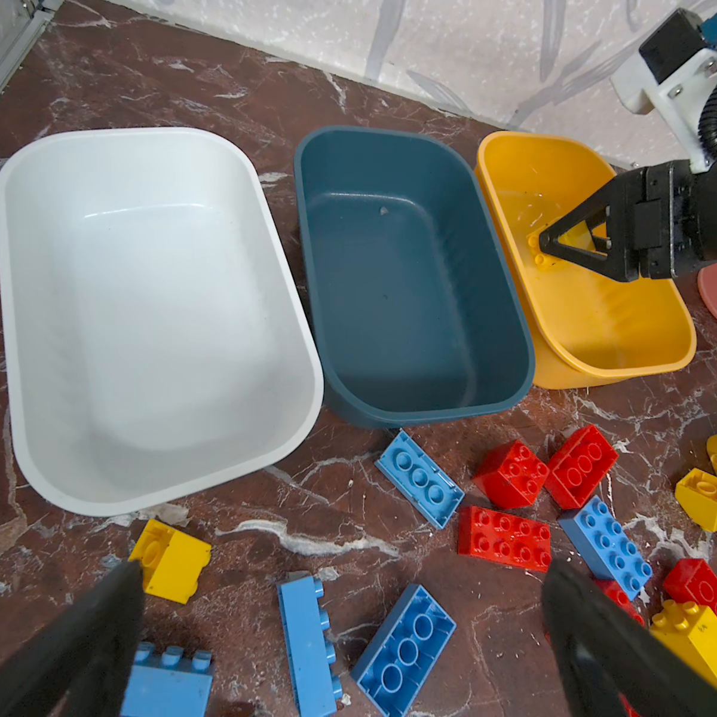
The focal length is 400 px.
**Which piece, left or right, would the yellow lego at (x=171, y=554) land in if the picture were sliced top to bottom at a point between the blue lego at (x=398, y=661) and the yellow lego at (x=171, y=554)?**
left

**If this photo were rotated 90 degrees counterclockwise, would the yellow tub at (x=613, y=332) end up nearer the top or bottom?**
top

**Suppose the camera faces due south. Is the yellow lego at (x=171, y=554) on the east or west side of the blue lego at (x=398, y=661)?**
east

